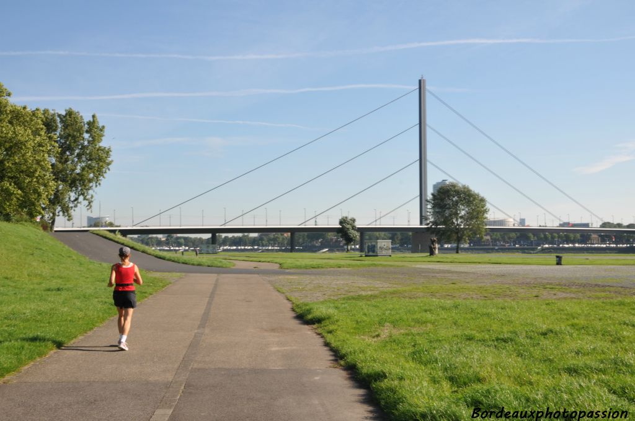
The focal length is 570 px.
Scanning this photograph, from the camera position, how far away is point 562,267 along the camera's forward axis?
45312mm

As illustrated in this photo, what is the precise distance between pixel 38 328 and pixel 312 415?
25.7 ft

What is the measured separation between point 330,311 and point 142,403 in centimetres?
838

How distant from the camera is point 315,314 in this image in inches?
566

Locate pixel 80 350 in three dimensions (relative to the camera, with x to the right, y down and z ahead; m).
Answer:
(-4.15, 2.45, 10.06)

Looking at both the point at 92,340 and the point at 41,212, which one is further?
the point at 41,212

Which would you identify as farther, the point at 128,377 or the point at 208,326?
the point at 208,326

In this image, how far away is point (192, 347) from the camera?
412 inches

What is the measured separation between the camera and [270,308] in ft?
56.3

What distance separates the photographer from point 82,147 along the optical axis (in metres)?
68.0

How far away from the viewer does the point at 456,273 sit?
36.3 meters

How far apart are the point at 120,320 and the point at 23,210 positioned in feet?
117

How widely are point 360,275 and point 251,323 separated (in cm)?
2194

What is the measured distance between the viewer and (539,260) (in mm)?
65375

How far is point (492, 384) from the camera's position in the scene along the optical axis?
6957mm

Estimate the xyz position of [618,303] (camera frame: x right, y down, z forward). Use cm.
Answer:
(839, 260, 1600)

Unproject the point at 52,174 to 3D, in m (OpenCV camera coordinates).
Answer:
(-29.68, -3.99, 64.25)

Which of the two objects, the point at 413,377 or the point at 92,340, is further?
the point at 92,340

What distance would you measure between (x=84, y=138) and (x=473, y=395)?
69462mm

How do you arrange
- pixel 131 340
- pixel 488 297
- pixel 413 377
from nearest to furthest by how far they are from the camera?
pixel 413 377, pixel 131 340, pixel 488 297

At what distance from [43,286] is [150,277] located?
26.9 feet

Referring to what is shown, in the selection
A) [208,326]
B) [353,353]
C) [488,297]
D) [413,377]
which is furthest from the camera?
[488,297]

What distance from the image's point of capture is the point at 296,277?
33.7 metres
